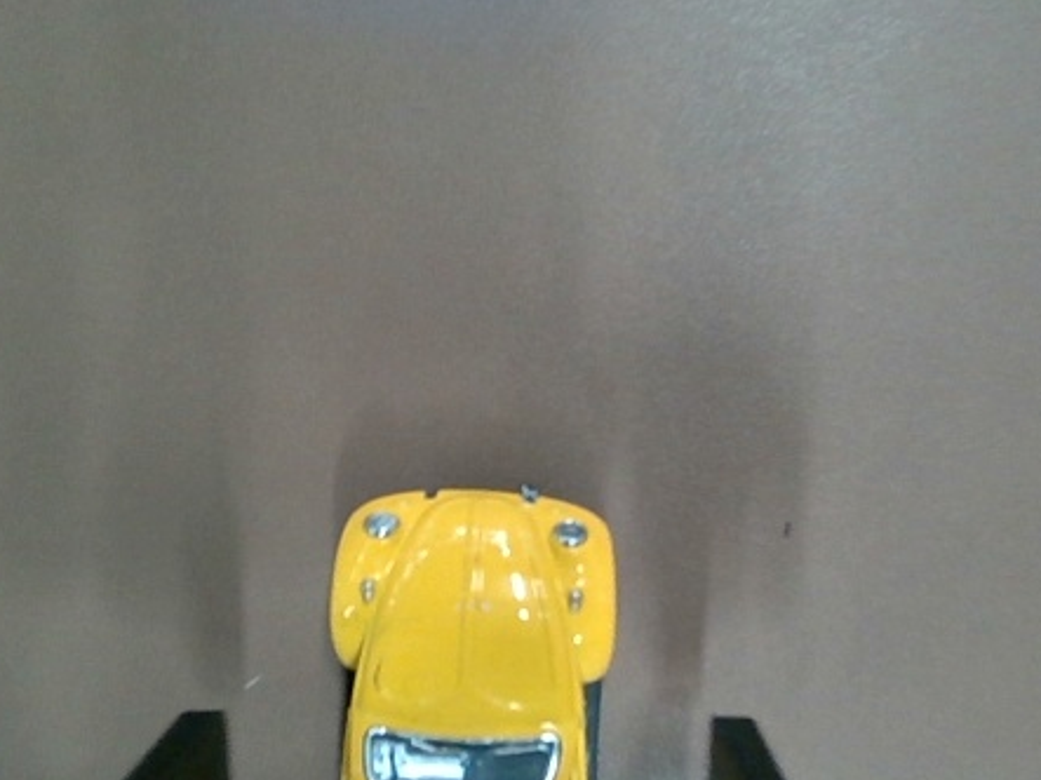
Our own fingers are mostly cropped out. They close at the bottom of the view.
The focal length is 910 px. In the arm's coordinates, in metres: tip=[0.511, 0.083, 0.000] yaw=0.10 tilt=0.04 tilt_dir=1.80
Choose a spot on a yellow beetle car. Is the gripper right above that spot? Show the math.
Yellow beetle car: pixel (464, 748)
Spot straight below the gripper: (477, 743)
Gap right in the picture ≈ 0.000 m
Gap up in the picture ≈ 0.015 m
Picture right, in the arm's axes = (cos(yaw), sin(yaw)) = (cos(0.10), sin(0.10)) = (0.995, 0.100)
Picture up, in the arm's axes = (-sin(yaw), cos(yaw)) = (-0.100, 0.995)
Move = gap right × picture right + gap up × picture up = 0.000 × (0.995, 0.100) + 0.015 × (-0.100, 0.995) = (-0.002, 0.015) m
Target = tip + move = (0.511, 0.083) + (-0.002, 0.015) = (0.509, 0.098) m
Distance to move = √((-0.002)² + 0.015²) = 0.015 m
Lined up (within 0.02 m)? 0.015 < 0.02, so yes
